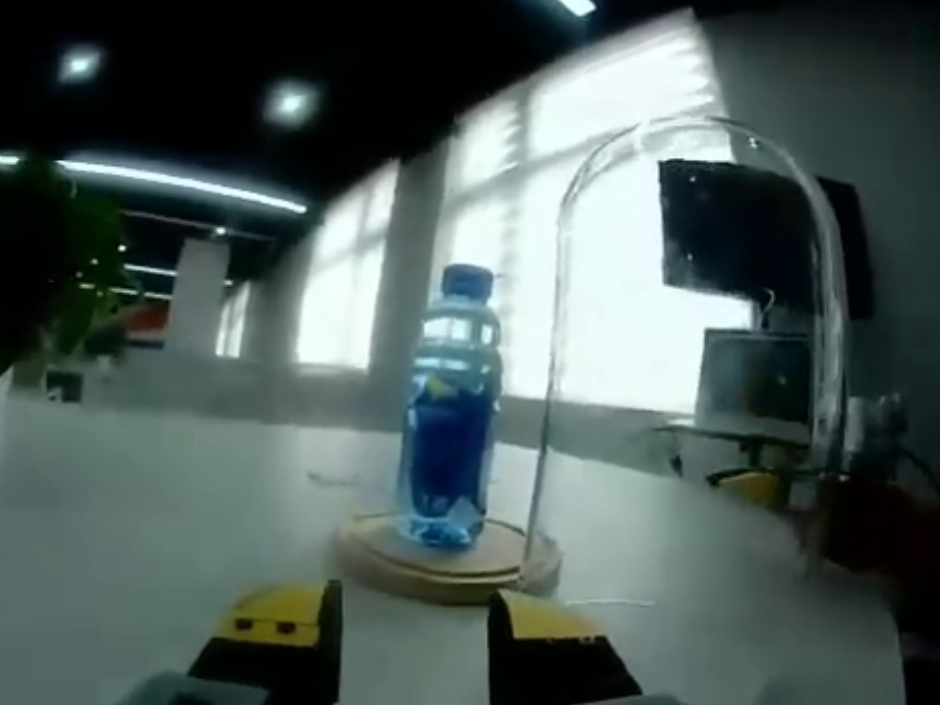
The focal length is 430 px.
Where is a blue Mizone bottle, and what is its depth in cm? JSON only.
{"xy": [449, 429], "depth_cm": 30.1}
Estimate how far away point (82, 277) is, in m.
0.280
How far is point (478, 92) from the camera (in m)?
2.492
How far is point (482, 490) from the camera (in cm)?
32.0
